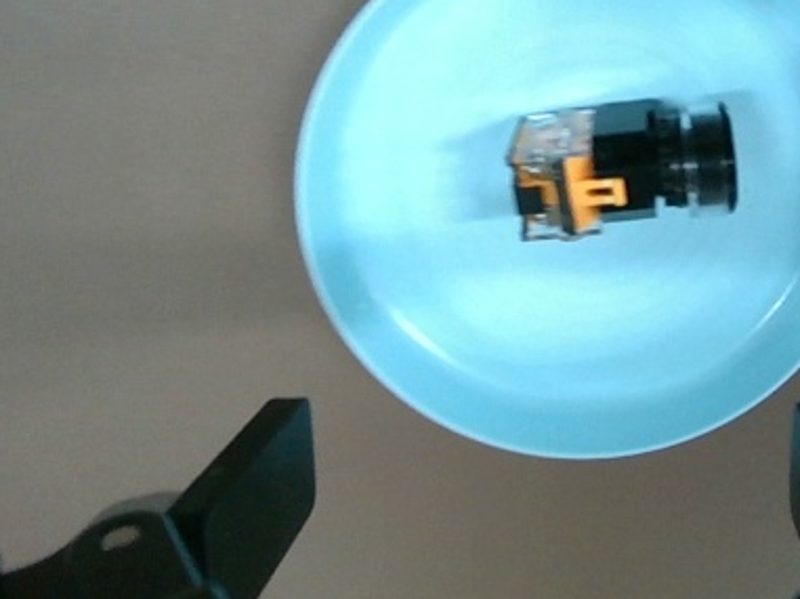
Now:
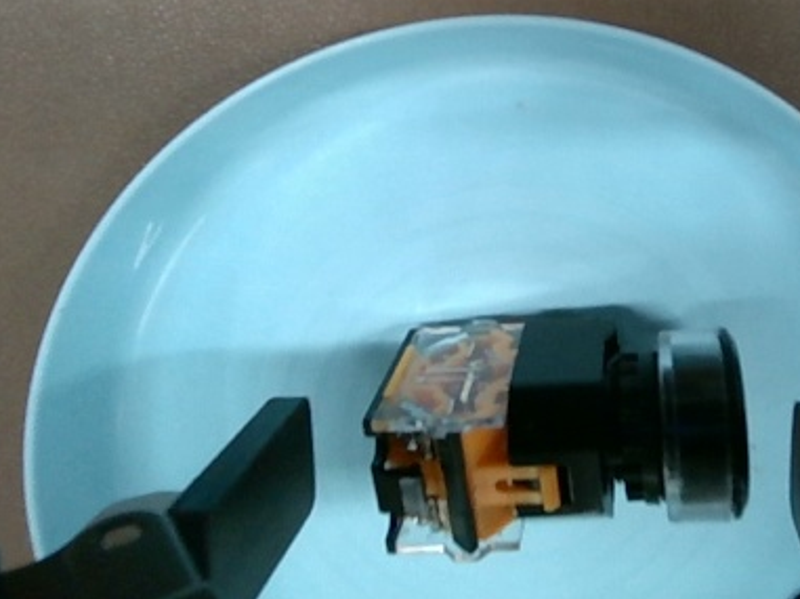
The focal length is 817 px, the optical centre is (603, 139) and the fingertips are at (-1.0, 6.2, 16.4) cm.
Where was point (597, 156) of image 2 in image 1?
out of view
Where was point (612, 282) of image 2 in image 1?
[649, 82]
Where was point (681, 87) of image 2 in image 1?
out of view
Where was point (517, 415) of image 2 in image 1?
[598, 150]
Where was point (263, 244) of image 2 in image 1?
[425, 66]
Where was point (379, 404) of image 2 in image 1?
[512, 149]
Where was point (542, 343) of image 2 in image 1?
[608, 114]
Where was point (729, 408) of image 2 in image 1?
[725, 147]
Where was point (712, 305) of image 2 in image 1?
[715, 95]
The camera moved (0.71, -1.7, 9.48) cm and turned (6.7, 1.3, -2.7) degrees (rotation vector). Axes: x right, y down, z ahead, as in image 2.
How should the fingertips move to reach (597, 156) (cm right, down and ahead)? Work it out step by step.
In image 1: out of view, so can't triangulate
Depth by eye ≈ 16.7 cm
Right of the camera = (x − centre x) × depth / focal length = (597 − 603) × 16.7 / 817 = -0.1 cm
Down from the camera = (y − centre y) × depth / focal length = (156 − 139) × 16.7 / 817 = 0.3 cm
From the fingertips = (right, down, depth) − fingertips = (-0.1, 0.3, 16.7) − (-1.0, 6.2, 16.4) = (0.9, -5.9, 0.3) cm
Would the fingertips close on that exact spot? no
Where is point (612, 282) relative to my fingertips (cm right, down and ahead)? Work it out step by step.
In image 1: (649, 82)
Lens distortion: small
Corrected for the turn = (649, 82) rotated by (-6.7, -1.3, 2.7) degrees = (631, 179)
Parallax in y = 179 − 282 = -103 px
Pixels from centre = 179 − 139 = 40 px
Depth = (focal length × move down − pixels from centre × move ahead) / parallax = (817 × (-1.7) − 40 × 9.48) / (-103) = (-1388.9 − 379.2) / (-103) = -1768.1 / (-103) = 17.2 cm
Right of the camera = (x − centre x) × depth / focal length = (612 − 603) × 17.2 / 817 = 0.2 cm
Down from the camera = (y − centre y) × depth / focal length = (282 − 139) × 17.2 / 817 = 3.0 cm
From the fingertips = (right, down, depth) − fingertips = (0.2, 3.0, 17.2) − (-1.0, 6.2, 16.4) = (1.2, -3.2, 0.8) cm
Would the fingertips close on that exact spot? no
